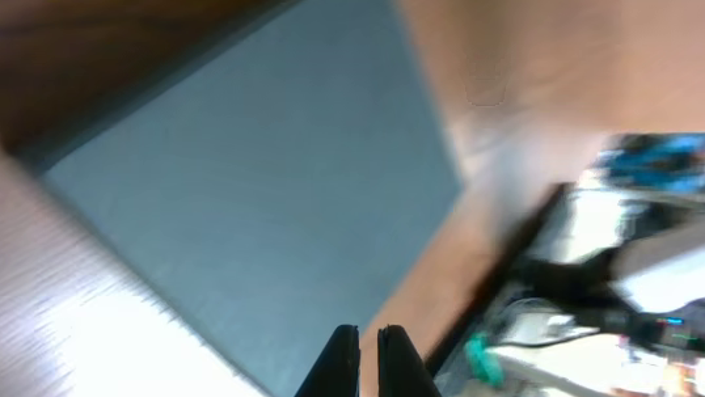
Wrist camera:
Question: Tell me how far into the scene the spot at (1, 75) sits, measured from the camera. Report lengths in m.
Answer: 0.203 m

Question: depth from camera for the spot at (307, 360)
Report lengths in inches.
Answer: 9.4 in

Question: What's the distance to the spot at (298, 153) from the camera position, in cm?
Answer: 21.8 cm

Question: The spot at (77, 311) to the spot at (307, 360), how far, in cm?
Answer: 12.6 cm

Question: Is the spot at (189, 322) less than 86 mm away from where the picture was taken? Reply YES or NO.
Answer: NO

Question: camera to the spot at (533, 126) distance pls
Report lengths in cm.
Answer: 57.5 cm

